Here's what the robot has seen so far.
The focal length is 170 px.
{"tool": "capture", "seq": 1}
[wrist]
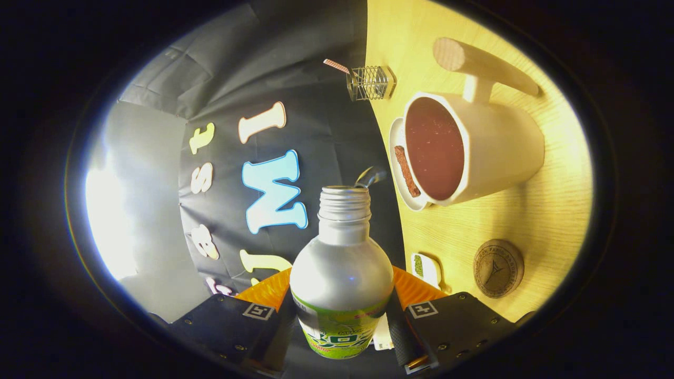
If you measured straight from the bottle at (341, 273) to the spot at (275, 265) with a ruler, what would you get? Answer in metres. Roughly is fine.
0.63 meters
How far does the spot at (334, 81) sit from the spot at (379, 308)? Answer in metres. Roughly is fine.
0.87 meters
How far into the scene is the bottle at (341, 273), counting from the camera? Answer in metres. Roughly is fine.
0.08 meters
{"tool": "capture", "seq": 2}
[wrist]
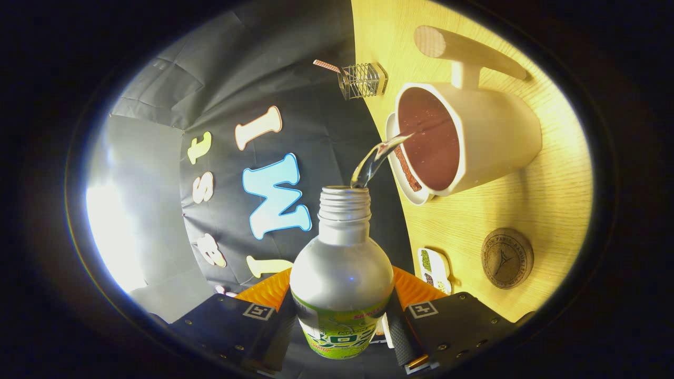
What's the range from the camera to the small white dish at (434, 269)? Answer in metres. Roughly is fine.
0.32 meters
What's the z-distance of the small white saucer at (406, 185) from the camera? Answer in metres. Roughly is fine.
0.39 meters
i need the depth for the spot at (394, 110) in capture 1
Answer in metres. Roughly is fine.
0.41 meters
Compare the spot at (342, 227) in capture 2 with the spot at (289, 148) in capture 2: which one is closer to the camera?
the spot at (342, 227) in capture 2
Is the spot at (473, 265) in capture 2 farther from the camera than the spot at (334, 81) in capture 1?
nope
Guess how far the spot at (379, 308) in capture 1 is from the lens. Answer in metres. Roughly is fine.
0.08 meters
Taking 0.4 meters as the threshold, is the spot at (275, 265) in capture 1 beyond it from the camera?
yep
